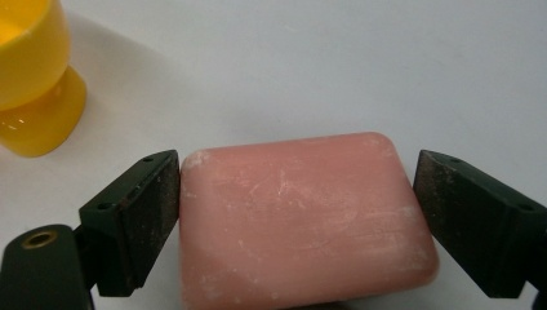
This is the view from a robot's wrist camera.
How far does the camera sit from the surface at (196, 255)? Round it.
Its depth is about 7 cm.

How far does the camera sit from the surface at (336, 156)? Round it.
Its depth is about 9 cm.

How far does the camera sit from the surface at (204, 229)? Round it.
Its depth is about 8 cm.

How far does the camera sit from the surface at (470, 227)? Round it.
Its depth is about 7 cm.

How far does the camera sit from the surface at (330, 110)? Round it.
Its depth is about 14 cm.

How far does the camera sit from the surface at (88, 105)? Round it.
Its depth is about 14 cm.

